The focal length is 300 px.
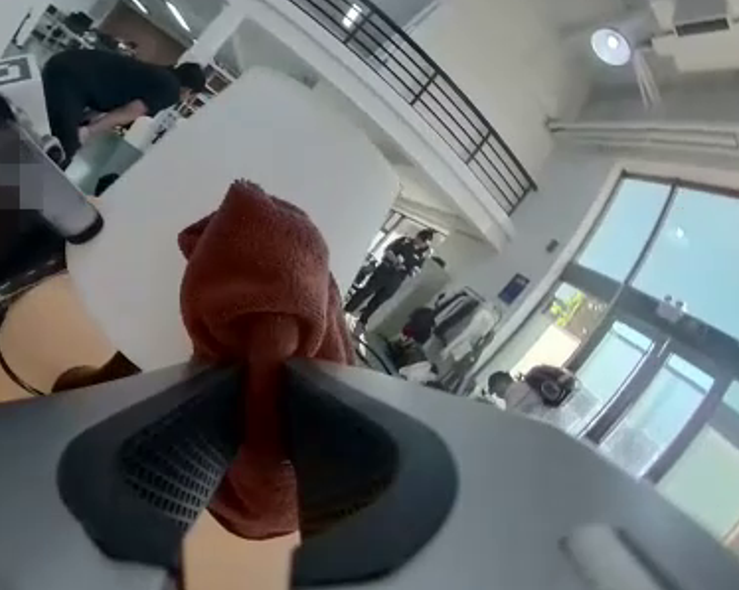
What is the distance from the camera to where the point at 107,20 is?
2.40 meters

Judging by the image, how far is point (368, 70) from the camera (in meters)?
3.09

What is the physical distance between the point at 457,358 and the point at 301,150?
4.21 metres

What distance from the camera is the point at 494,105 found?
3.93 m

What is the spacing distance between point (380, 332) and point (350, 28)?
14.748 ft

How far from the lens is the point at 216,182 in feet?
0.47

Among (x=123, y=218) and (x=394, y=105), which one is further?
(x=394, y=105)

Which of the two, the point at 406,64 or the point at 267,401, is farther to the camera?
the point at 406,64

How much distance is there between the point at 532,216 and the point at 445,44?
2.77 meters

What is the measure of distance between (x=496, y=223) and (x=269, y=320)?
16.226 feet

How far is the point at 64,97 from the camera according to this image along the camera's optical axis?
658mm

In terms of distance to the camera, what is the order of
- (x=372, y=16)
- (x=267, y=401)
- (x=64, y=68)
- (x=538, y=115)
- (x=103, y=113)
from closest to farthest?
(x=267, y=401)
(x=64, y=68)
(x=103, y=113)
(x=372, y=16)
(x=538, y=115)

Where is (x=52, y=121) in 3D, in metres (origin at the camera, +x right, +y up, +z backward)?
(-1.392, 0.722, -0.675)

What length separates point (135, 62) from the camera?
0.84 m

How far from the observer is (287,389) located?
11.0 cm

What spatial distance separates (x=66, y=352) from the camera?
237 millimetres

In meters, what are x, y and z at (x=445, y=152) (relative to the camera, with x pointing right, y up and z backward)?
(1.105, 1.820, -3.823)

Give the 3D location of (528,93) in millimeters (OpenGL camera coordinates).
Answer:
(2647, 2802, -3934)

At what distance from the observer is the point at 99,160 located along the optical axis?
5.745ft

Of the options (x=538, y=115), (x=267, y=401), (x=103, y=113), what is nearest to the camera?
(x=267, y=401)

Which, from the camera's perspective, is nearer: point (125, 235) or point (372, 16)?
point (125, 235)

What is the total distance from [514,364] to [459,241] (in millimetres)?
2204

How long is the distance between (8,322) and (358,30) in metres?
4.56
